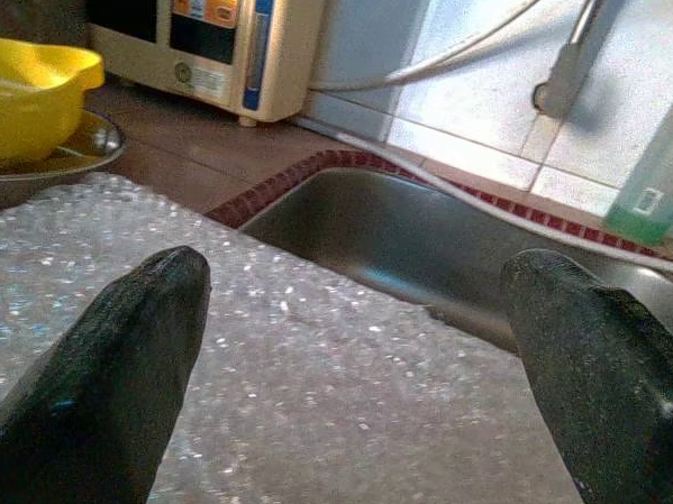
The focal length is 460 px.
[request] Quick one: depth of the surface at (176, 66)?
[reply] 44.2 centimeters
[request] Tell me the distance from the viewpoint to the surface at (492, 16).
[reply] 48.8 centimeters
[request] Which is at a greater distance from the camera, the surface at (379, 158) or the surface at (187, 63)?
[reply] the surface at (379, 158)
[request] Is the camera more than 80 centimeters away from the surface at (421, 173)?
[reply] no
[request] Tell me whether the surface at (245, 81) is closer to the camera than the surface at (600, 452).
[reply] no
